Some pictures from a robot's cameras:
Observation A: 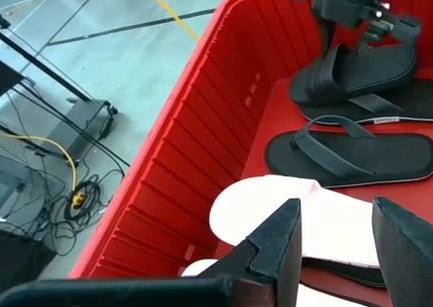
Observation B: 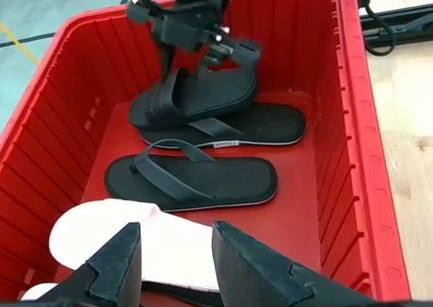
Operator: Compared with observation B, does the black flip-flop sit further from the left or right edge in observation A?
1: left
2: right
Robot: 1
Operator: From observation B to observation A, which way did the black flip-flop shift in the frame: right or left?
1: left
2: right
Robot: 2
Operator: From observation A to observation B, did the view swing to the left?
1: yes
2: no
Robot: 2
